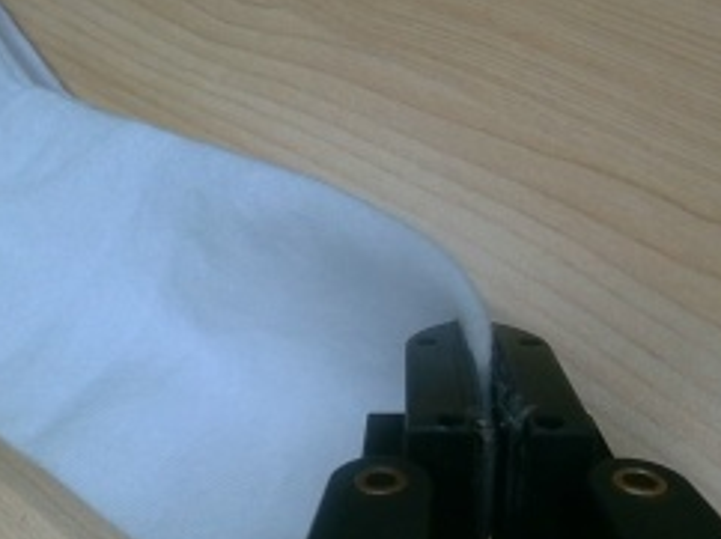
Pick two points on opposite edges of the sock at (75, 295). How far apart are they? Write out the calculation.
True size ≈ 9.1 cm
Endpoints: (0, 433), (165, 132)
Size in pixels = sqrt((165 - 0)^2 + (433 - 132)^2) = 343 px
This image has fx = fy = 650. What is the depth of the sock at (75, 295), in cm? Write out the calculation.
Depth = focal length * true size / size in pixels = 650 * 9.1 / 343 = 17.2 cm
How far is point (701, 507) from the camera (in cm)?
6.7
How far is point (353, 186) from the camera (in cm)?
18.1
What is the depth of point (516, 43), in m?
0.20
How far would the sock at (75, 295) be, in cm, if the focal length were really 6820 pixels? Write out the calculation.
Depth = focal length * true size / size in pixels = 6820 * 9.1 / 343 = 180.9 cm
